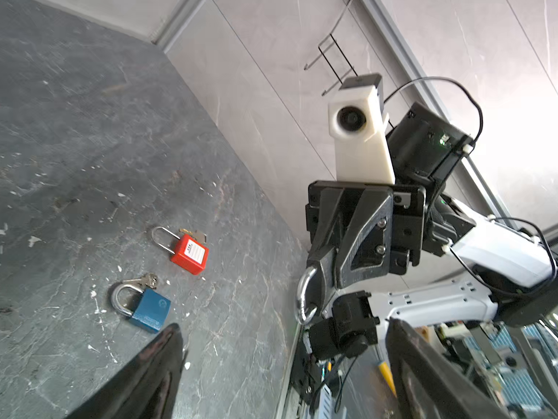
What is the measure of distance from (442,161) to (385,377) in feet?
2.195

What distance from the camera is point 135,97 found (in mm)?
476

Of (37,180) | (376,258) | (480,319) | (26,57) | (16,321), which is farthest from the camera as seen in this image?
(480,319)

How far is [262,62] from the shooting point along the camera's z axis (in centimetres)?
65.9

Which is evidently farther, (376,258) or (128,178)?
(128,178)

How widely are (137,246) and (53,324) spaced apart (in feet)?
0.368

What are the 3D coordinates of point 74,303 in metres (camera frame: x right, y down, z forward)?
(-0.199, 0.085, 0.250)

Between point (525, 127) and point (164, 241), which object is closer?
point (164, 241)

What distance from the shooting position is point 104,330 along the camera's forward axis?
258mm

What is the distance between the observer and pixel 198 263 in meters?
0.368

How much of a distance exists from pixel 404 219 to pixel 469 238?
0.174 m

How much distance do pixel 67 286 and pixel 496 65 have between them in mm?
841

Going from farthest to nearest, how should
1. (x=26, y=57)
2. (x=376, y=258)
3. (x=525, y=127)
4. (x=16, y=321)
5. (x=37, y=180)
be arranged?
(x=525, y=127) > (x=26, y=57) > (x=37, y=180) > (x=16, y=321) > (x=376, y=258)

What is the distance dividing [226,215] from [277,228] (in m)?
0.191

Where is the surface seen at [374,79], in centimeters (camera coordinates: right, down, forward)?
(7.1, -9.0, 17.4)

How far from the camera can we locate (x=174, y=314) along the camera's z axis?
0.323 meters

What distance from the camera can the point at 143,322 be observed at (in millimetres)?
278

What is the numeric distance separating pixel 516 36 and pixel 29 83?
2.896 feet

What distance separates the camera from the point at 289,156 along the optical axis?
2.372 feet

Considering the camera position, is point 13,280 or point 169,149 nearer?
point 13,280

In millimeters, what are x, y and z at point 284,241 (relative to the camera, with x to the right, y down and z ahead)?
(15, 78, 661)

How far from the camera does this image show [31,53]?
346 millimetres

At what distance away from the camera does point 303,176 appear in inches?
28.77
